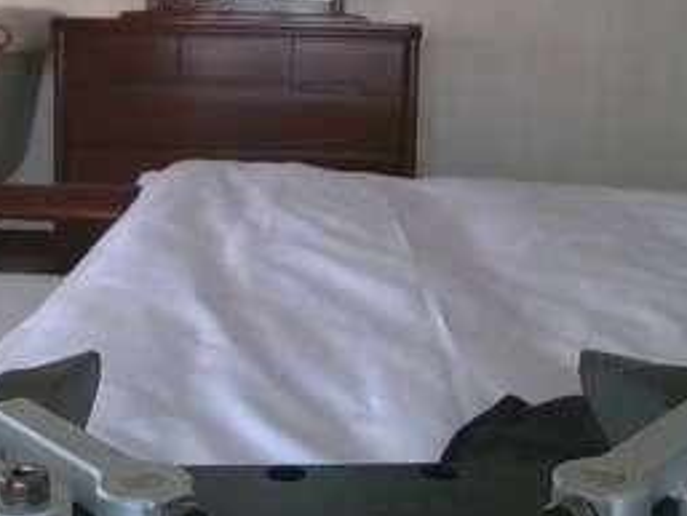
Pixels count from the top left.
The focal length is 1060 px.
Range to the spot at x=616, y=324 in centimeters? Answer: 99 cm
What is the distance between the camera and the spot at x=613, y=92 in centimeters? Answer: 383 cm
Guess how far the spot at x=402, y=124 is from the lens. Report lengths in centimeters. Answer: 335 cm
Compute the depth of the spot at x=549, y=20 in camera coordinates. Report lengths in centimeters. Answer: 376 cm
